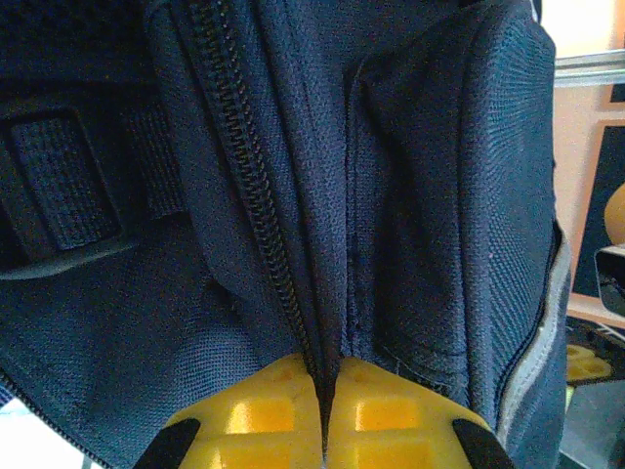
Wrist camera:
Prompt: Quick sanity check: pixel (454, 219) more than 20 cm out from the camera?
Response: Nope

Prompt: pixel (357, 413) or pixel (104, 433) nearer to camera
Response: Pixel (357, 413)

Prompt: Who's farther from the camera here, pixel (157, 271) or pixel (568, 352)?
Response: Pixel (568, 352)

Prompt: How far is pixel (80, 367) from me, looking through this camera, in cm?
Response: Around 10.6 cm

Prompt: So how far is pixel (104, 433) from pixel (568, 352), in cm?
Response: Around 25.0 cm

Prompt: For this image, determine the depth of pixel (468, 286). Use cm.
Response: Around 8.7 cm

